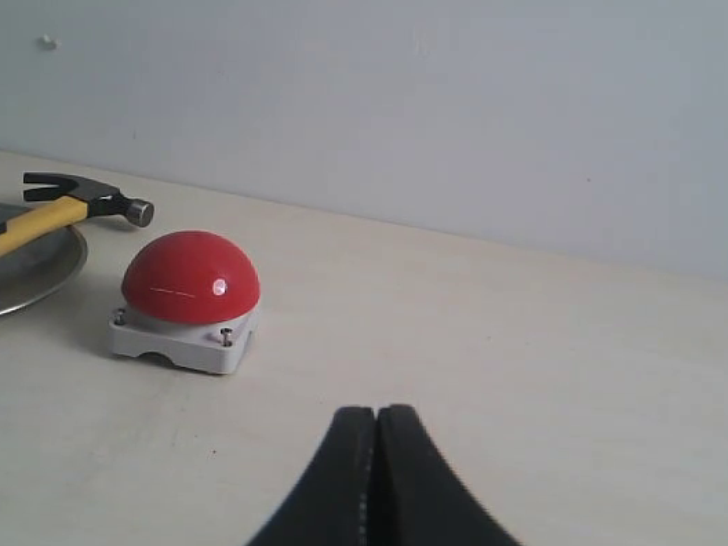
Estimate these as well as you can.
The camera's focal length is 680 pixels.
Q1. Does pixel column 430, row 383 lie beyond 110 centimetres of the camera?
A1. no

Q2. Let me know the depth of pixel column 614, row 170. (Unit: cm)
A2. The camera is 65 centimetres from pixel column 614, row 170.

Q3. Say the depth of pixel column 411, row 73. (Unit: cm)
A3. Roughly 64 centimetres from the viewpoint.

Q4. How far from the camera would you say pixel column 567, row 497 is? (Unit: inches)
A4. That's 16 inches.

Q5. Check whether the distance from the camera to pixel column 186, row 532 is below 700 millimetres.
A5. yes

